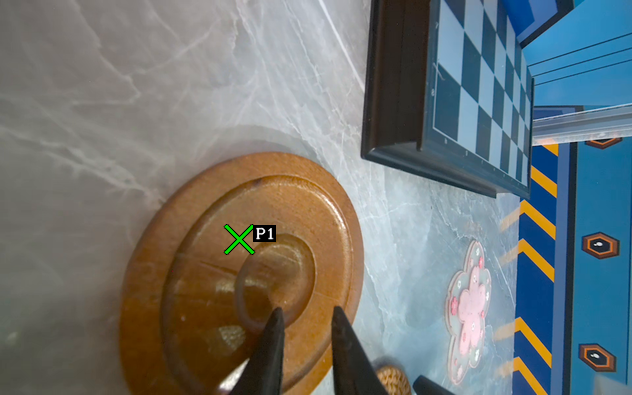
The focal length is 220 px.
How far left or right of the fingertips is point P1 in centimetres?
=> 2.7 left
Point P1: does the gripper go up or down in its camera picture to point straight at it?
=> up
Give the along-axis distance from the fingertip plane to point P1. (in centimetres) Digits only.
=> 0.7
